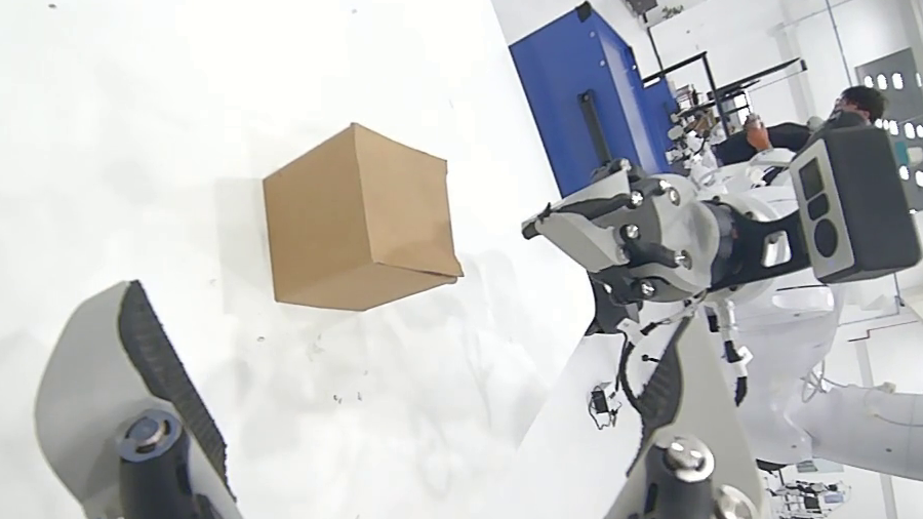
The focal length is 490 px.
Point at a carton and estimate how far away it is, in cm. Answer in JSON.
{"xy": [359, 220], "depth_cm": 25.5}
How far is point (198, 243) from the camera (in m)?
0.259
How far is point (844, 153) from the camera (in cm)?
20.6
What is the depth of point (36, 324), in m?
0.191
